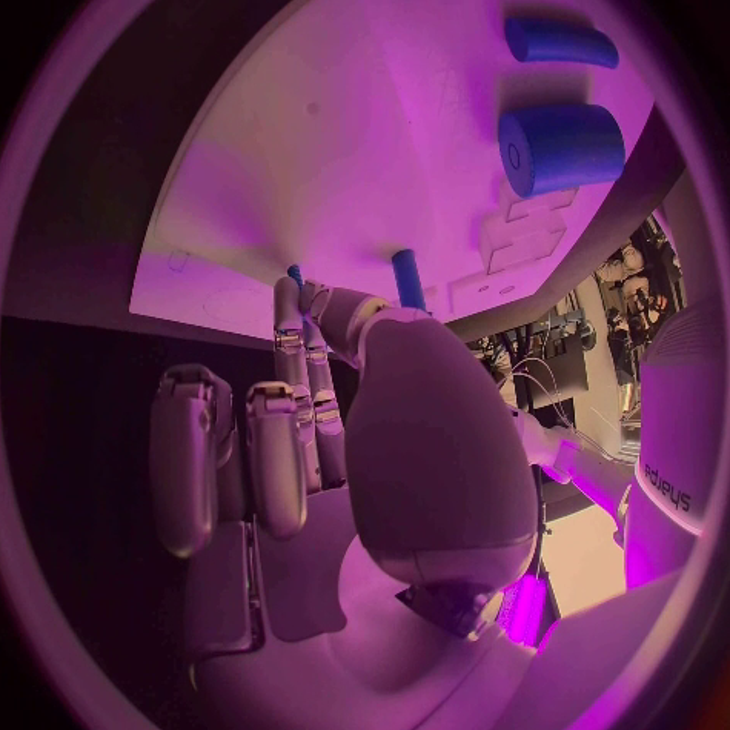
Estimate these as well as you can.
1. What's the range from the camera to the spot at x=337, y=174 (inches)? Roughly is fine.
3
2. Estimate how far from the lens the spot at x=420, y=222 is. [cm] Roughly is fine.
12
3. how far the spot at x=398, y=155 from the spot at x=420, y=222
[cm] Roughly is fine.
5
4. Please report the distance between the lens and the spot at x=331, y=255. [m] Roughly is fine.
0.13
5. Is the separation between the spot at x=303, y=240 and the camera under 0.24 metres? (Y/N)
Y
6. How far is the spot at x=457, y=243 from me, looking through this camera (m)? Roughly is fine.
0.15
